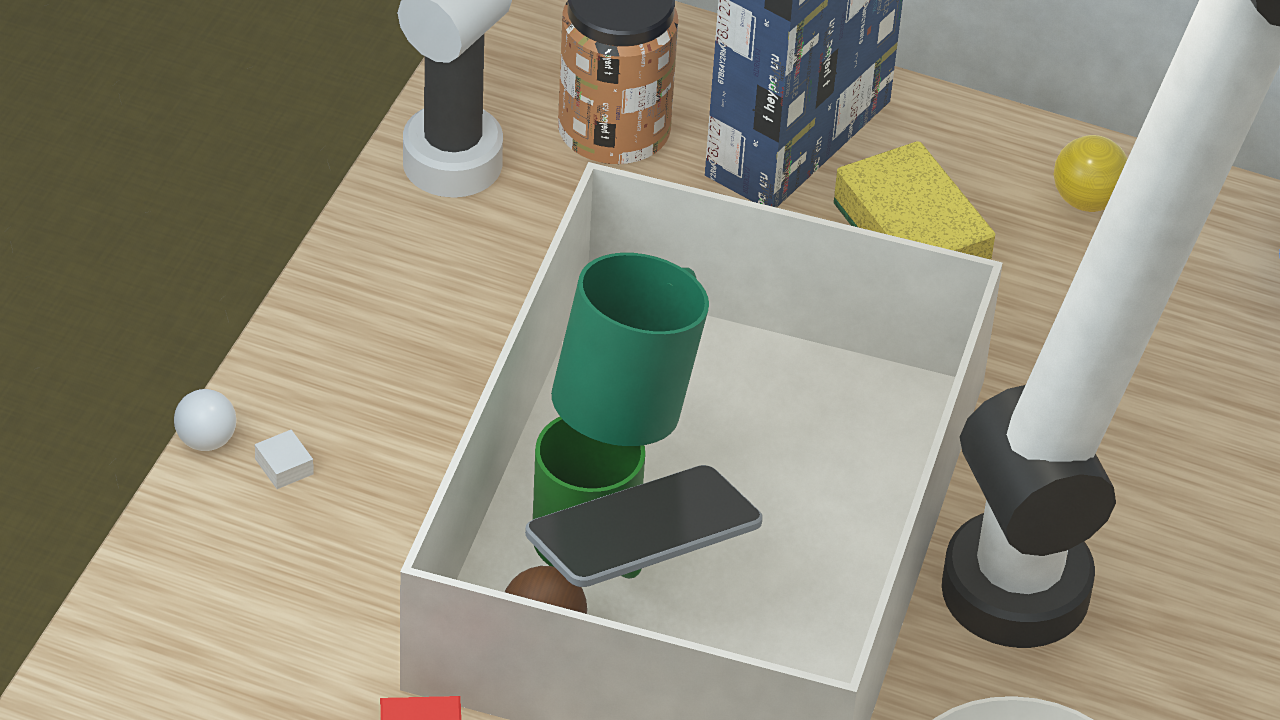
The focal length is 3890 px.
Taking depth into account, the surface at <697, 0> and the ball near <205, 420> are 0.8 metres apart.
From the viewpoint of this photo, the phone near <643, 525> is 2.5 metres away.
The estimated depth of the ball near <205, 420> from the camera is 2.7 metres.
